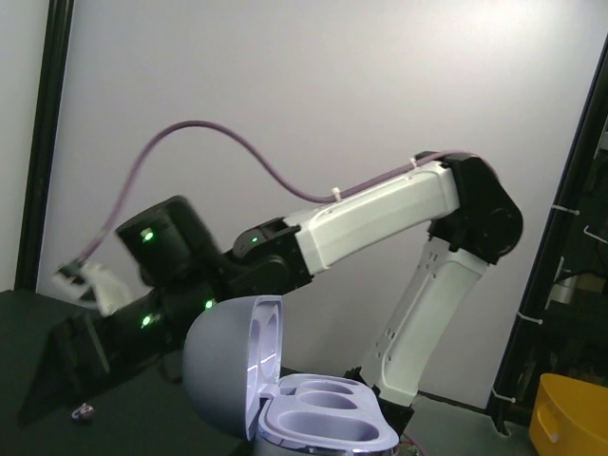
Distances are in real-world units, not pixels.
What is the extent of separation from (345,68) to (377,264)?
36.5 centimetres

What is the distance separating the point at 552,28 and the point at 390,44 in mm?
268

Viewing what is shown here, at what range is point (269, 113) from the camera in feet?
2.552

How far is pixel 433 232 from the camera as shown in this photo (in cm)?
47.7

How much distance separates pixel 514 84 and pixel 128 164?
0.738 meters

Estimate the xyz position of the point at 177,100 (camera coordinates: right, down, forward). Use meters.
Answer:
(-0.244, -0.247, 0.807)

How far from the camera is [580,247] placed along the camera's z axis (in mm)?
698

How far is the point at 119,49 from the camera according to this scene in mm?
817

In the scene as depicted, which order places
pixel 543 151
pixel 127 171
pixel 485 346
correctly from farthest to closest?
pixel 127 171
pixel 485 346
pixel 543 151

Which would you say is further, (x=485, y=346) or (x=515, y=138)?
(x=485, y=346)

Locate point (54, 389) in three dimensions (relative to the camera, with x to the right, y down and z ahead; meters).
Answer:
(-0.221, 0.144, 0.370)

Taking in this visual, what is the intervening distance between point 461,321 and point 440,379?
0.124 m

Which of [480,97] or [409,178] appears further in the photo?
[480,97]

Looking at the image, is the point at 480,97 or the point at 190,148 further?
the point at 190,148

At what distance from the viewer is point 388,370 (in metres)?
0.459

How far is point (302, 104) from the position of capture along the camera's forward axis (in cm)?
76.4

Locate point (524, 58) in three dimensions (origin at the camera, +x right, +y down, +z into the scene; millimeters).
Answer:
(377, -289, 687)

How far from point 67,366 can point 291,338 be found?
50.9cm

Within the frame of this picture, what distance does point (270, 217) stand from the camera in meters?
0.806

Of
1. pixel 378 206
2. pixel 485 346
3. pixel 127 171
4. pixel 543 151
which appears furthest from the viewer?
pixel 127 171

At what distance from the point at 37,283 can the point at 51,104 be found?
1.255ft

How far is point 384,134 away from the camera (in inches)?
29.31

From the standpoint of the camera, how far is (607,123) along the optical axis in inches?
26.08
